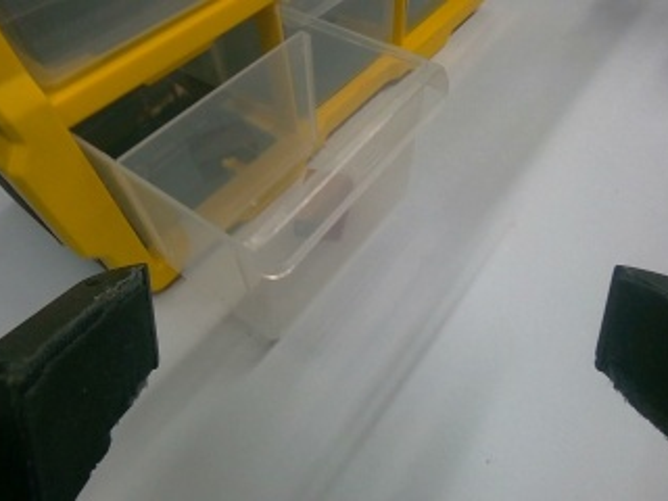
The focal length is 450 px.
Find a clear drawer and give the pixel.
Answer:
(280,197)

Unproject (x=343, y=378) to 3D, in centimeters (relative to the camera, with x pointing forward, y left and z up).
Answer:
(22.0, -0.5, -6.2)

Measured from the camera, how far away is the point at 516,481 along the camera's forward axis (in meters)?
0.189

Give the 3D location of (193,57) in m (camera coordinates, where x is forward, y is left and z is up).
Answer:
(0.202, 0.063, 0.086)

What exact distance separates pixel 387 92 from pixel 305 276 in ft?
0.301

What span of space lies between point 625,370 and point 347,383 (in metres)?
0.149

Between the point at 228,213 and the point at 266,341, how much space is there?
7.1cm

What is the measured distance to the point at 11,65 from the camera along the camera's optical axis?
0.143 m

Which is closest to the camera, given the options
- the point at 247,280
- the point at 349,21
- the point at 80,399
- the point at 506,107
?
the point at 80,399

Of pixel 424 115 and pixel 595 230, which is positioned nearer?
pixel 424 115

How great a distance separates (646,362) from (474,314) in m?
0.160

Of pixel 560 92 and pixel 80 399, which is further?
pixel 560 92

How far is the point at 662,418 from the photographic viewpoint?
0.250 ft

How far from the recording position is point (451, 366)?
22.1 centimetres

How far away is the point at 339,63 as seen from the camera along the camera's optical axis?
0.721 ft

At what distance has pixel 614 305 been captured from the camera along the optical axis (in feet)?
0.277

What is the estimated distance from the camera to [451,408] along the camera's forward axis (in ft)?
0.685

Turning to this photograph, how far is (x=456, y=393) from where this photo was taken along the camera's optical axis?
0.699 ft
